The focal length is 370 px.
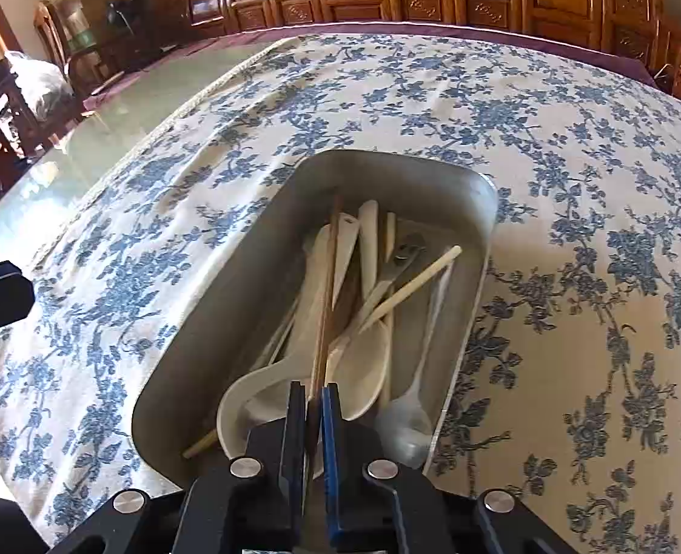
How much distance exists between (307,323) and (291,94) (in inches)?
13.74

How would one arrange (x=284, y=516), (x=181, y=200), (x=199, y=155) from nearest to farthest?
(x=284, y=516)
(x=181, y=200)
(x=199, y=155)

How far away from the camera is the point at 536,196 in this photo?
10.11 inches

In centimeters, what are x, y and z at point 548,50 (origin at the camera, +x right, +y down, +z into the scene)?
(57.6, -62.3, 76.5)

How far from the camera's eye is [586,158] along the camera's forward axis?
28.1cm

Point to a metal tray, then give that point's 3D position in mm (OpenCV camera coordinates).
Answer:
[206,318], at (-65, 20, 172)

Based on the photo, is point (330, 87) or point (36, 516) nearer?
point (36, 516)

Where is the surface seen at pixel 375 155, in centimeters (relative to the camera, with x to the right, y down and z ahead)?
(2.2, -7.5, 22.3)

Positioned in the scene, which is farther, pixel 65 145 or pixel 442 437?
pixel 65 145

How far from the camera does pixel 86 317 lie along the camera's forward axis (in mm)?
243

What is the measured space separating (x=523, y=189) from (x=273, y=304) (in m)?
0.21

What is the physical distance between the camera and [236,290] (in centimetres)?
18.9

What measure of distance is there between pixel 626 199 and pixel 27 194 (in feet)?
2.63

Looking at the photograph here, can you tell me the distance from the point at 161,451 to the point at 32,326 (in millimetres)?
228

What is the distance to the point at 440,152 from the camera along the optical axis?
304 mm

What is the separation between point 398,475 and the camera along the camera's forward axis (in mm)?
74

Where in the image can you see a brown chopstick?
(328,297)

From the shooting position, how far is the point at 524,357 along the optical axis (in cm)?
18.2

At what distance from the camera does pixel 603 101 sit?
35.7 centimetres
